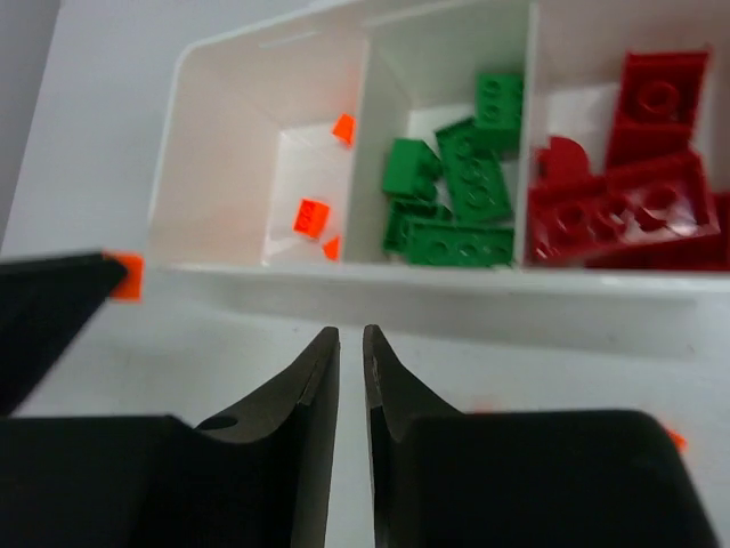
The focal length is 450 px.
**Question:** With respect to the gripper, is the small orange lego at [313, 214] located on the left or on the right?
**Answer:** left

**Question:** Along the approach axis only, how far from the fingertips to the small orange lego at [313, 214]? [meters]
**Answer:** 0.147

